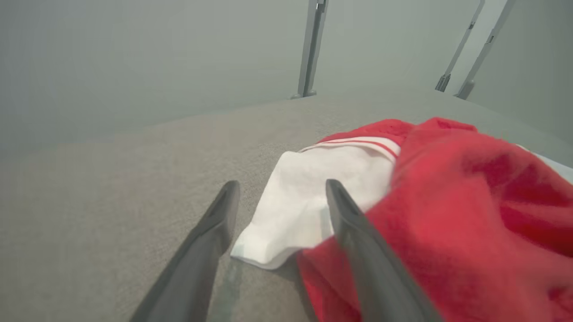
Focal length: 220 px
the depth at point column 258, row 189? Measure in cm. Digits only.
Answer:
18.3
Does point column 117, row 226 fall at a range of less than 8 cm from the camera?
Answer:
no
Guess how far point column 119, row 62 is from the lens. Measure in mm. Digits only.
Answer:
403
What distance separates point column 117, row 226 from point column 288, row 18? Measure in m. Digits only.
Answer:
0.577
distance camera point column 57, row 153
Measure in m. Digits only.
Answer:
0.211
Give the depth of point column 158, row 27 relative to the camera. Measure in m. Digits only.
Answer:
0.406
